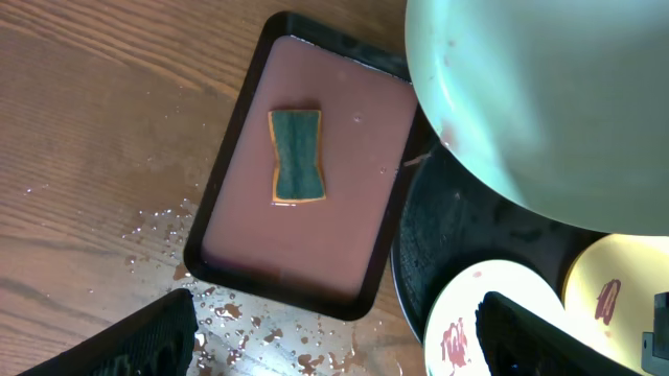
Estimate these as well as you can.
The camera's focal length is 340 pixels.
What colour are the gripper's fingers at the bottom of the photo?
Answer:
The gripper's fingers are black.
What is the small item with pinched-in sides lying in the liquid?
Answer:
It looks like a cleaning sponge.
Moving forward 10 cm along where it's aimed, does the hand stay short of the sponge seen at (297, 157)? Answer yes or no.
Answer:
yes
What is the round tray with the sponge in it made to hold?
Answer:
The tray with the sponge in it is rectangular, not round, and it is holding murky pinkish liquid.
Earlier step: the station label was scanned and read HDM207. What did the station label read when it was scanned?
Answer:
HDM207
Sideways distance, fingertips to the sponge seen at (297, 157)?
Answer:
4.1 cm left
